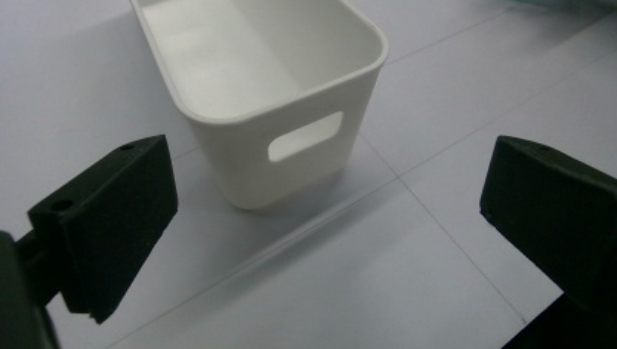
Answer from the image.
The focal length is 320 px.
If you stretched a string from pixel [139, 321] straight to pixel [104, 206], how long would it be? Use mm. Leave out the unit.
135
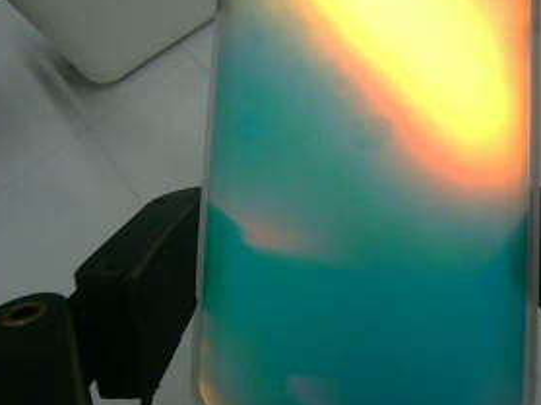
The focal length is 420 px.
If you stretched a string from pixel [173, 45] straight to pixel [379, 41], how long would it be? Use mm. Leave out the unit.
297
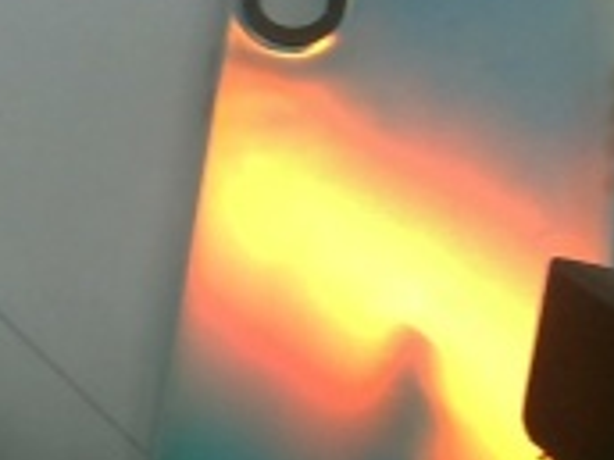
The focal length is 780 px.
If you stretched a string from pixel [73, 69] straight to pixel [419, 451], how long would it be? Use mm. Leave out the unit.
99
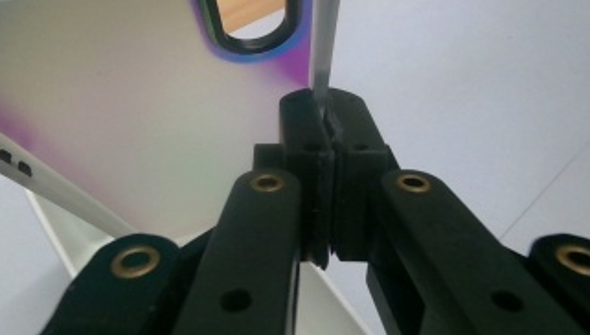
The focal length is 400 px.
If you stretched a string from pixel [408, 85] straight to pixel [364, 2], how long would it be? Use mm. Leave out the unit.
117
